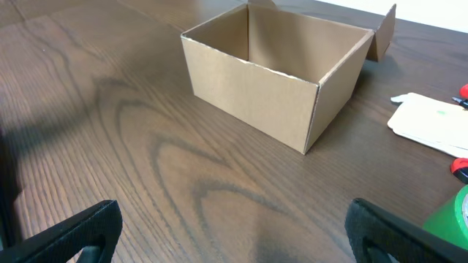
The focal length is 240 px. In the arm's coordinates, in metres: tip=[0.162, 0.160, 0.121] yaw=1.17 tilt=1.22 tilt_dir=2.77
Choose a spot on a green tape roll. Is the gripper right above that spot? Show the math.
Green tape roll: pixel (446, 225)
Where the gripper would land: below the image
Error right in the image: about 0.156 m
Error up in the image: about 0.036 m
Image right, in the arm's axes = (cos(yaw), sin(yaw)) = (cos(1.17), sin(1.17)) = (0.390, 0.921)
Image up, in the arm's axes = (-sin(yaw), cos(yaw)) = (-0.921, 0.390)
Move = error right * image right + error up * image up = 0.156 * (0.390, 0.921) + 0.036 * (-0.921, 0.390) = (0.028, 0.158) m
Target = tip + move = (0.162, 0.160) + (0.028, 0.158) = (0.190, 0.318) m
Length of the move = sqrt(0.028^2 + 0.158^2) = 0.160 m
Lined up (within 0.02 m)? 0.160 >= 0.02, so no
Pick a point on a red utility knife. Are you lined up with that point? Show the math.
Red utility knife: pixel (458, 167)
Where the gripper would land: below the image
Error right in the image: about 0.224 m
Error up in the image: about 0.105 m
Image right, in the arm's axes = (cos(yaw), sin(yaw)) = (cos(1.17), sin(1.17)) = (0.390, 0.921)
Image up, in the arm's axes = (-sin(yaw), cos(yaw)) = (-0.921, 0.390)
Move = error right * image right + error up * image up = 0.224 * (0.390, 0.921) + 0.105 * (-0.921, 0.390) = (-0.009, 0.247) m
Target = tip + move = (0.162, 0.160) + (-0.009, 0.247) = (0.153, 0.407) m
Length of the move = sqrt((-0.009)^2 + 0.247^2) = 0.247 m
Lined up (within 0.02 m)? 0.247 >= 0.02, so no
